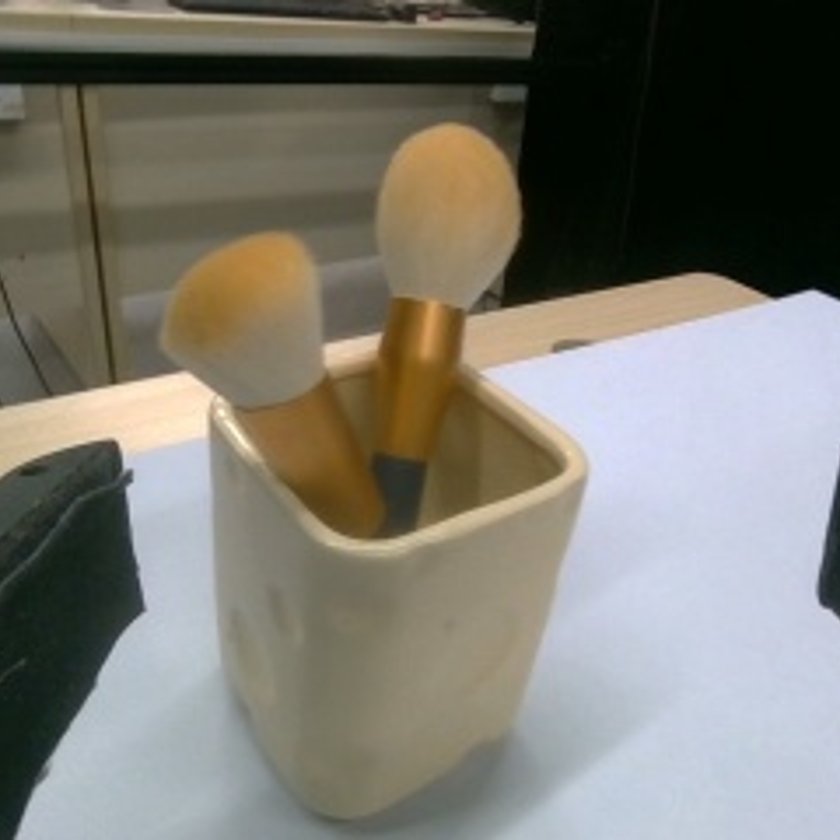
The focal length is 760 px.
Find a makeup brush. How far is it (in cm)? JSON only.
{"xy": [239, 330], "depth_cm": 14.0}
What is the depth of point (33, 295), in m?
1.340
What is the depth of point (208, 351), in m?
0.142
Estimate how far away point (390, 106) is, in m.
1.595
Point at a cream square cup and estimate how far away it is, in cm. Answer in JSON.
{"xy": [379, 631], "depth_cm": 17.1}
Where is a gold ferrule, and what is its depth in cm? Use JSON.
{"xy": [421, 351], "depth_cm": 21.3}
